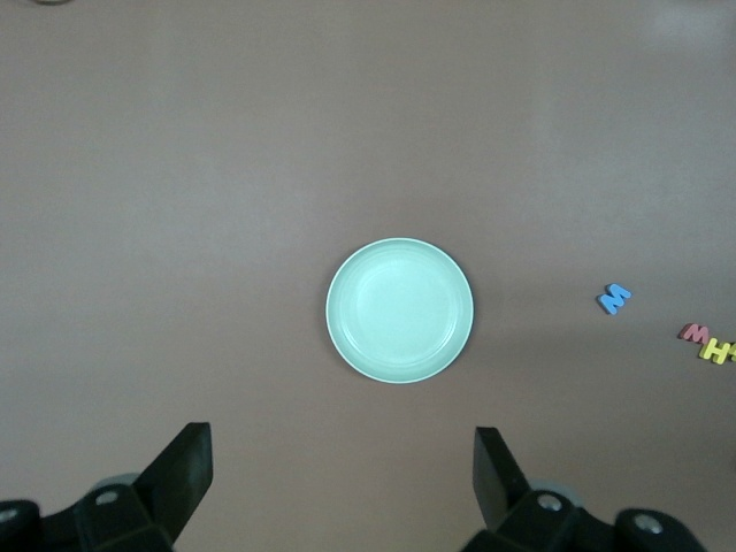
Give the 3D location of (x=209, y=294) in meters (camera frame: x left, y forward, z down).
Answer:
(0.231, 0.636, 0.020)

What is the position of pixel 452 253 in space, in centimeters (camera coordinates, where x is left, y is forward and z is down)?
(-11.3, 62.4, -3.8)

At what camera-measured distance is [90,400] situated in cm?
65.0

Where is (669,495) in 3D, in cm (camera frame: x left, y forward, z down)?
(-43.4, 64.2, 31.2)

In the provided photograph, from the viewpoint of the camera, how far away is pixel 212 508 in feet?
2.16

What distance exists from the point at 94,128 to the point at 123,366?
341mm

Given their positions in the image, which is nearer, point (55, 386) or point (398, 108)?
point (398, 108)

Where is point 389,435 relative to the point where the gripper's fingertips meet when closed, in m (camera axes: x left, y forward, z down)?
(-0.036, 0.480, 0.162)

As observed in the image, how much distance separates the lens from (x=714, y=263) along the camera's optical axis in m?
0.62

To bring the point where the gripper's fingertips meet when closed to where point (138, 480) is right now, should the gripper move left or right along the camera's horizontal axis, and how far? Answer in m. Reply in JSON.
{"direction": "left", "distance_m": 0.050}

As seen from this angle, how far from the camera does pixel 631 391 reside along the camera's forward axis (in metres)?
0.63

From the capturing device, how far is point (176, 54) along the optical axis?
0.61 meters

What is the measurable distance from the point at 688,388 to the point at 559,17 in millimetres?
548

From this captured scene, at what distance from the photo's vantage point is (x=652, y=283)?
621mm

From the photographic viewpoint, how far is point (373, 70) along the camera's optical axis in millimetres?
608

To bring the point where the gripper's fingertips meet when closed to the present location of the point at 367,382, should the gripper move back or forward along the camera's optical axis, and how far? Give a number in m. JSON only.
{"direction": "forward", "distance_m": 0.476}

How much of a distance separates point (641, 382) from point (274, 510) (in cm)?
56.5

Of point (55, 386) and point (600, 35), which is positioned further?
point (55, 386)

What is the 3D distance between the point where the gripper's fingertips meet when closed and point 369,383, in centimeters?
48.3

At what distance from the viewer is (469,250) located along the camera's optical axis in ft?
2.04

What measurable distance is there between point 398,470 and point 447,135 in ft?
1.59

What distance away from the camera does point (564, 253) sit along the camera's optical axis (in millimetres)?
620

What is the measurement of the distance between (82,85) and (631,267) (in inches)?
31.88

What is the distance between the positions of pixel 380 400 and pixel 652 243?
44.2 centimetres
